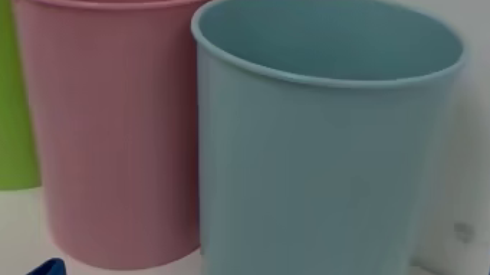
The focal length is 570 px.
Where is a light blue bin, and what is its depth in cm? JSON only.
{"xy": [316, 149], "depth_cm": 29.3}
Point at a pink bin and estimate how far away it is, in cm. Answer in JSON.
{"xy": [109, 62], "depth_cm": 37.5}
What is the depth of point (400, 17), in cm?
38.9
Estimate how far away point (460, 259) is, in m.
0.46
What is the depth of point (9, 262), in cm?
45.9
